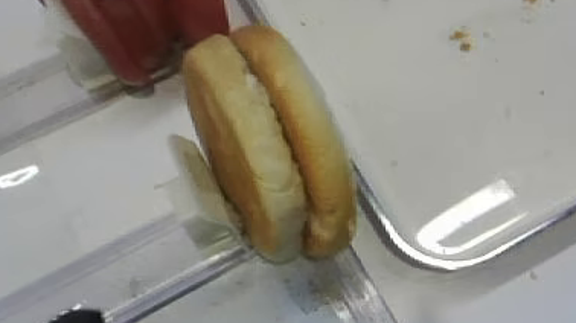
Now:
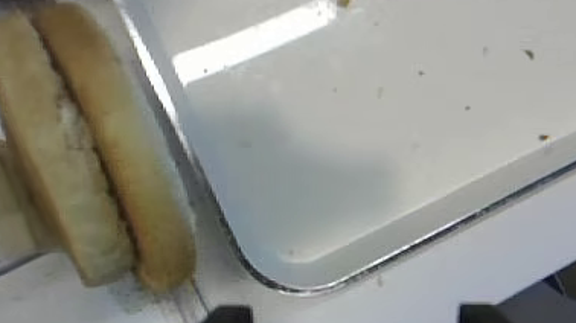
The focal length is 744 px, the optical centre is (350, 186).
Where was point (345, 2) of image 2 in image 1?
[466, 47]
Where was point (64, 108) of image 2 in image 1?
[248, 76]
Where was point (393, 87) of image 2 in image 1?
[519, 107]
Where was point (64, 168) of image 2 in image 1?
[249, 117]
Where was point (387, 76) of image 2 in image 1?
[512, 99]
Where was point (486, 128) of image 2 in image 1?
out of view
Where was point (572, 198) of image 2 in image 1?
out of view
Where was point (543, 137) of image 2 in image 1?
out of view
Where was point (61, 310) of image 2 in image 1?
[250, 311]
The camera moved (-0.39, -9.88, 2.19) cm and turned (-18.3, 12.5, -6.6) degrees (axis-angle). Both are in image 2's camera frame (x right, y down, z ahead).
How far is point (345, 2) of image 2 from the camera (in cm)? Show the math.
Match in image 1: (466, 47)
Lens distortion: small
Without the rotation = (466, 47) rotated by (18.3, -12.5, 6.6) degrees = (337, -214)
Parallax in y = -214 - 2 = -216 px
Pixels from centre = -214 - 186 = -400 px
Depth = (focal length * move down - pixels from centre * move ahead) / parallax = (744 * (-9.88) - (-400) * 2.19) / (-216) = (-7350.72 - (-876)) / (-216) = -6474.72 / (-216) = 30.0 cm
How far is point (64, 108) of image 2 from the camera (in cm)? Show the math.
Match in image 1: (248, 76)
Lens distortion: small
Without the rotation = (248, 76) rotated by (18.3, -12.5, 6.6) degrees = (83, -228)
Parallax in y = -228 - 108 = -336 px
Pixels from centre = -228 - 186 = -414 px
Depth = (focal length * move down - pixels from centre * move ahead) / parallax = (744 * (-9.88) - (-414) * 2.19) / (-336) = (-7350.72 - (-906.66)) / (-336) = -6444.06 / (-336) = 19.2 cm
